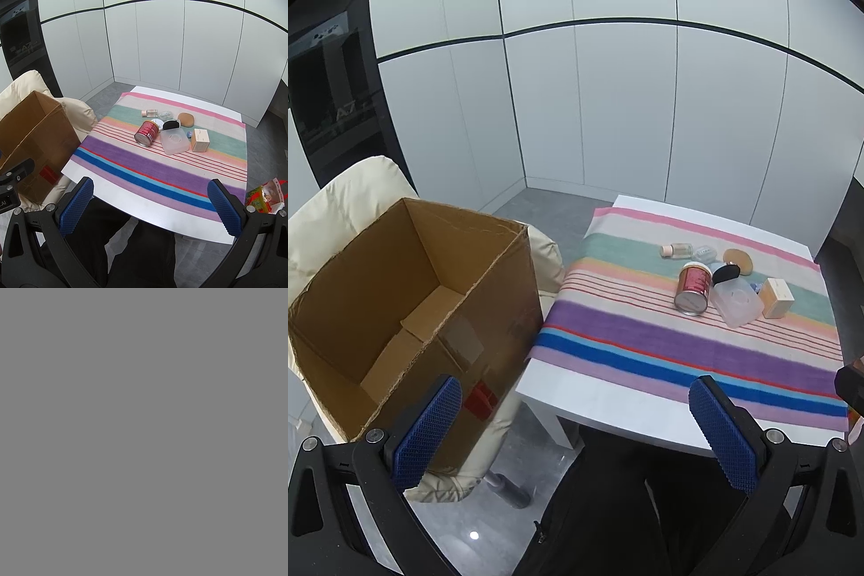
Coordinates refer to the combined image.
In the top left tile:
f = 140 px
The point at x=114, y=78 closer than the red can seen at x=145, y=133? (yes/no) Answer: No.
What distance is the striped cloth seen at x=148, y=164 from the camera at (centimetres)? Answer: 39.1 centimetres.
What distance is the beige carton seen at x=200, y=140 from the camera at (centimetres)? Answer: 36.8 centimetres.
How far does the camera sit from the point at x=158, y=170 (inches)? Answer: 14.8 inches.
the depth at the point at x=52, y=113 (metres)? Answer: 0.308 metres.
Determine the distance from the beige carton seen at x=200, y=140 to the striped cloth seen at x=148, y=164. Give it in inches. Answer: 6.4 inches.
